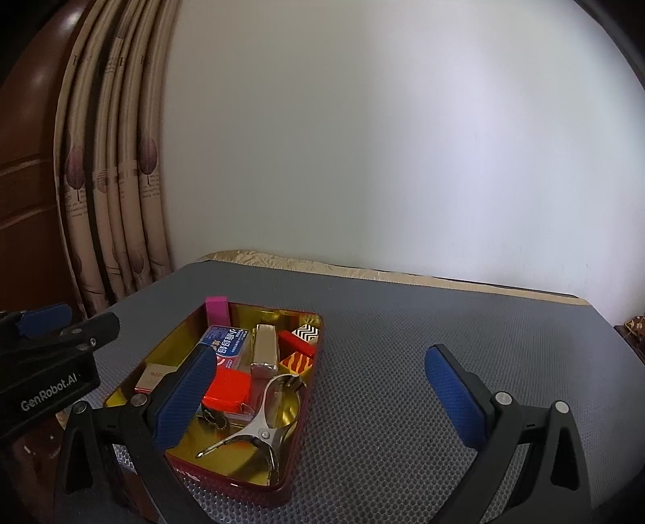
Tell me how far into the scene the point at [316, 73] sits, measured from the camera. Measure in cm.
46.9 cm.

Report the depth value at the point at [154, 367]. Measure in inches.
8.0 in.

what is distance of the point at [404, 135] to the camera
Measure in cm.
47.9 cm.

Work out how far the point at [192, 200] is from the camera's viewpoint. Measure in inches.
27.4 in.

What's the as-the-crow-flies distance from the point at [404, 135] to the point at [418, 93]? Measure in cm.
11.8 cm.

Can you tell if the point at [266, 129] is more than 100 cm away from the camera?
No.

